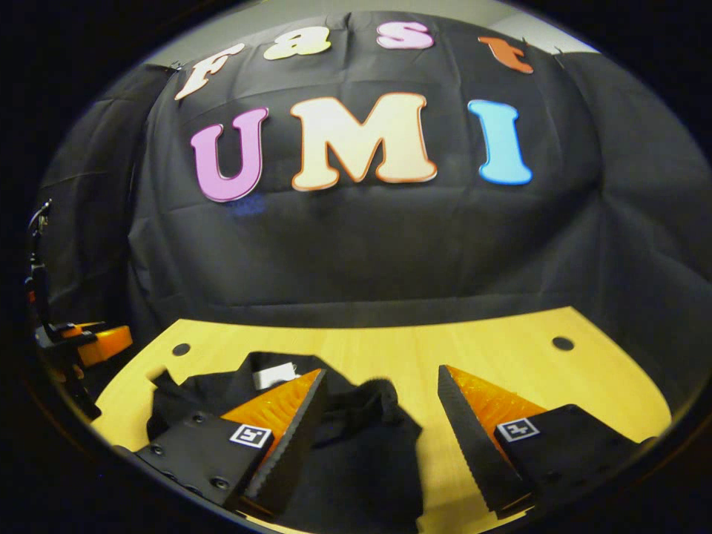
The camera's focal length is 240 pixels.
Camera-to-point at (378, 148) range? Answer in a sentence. The camera is separated from the point at (378, 148) by 546 millimeters.
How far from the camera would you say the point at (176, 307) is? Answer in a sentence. The estimated depth of the point at (176, 307) from the camera is 747 millimeters.
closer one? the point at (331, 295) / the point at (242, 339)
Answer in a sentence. Between the point at (331, 295) and the point at (242, 339), the lens is nearest to the point at (242, 339).
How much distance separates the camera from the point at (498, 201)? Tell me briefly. The point at (498, 201) sits 553 millimeters from the camera.
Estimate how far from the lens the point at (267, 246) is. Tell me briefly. The point at (267, 246) sits 655 millimeters from the camera.
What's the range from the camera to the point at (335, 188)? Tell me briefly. The point at (335, 188) sits 590 millimeters from the camera.
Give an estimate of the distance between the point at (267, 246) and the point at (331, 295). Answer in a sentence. The vector from the point at (267, 246) to the point at (331, 295) has a length of 241 millimeters.
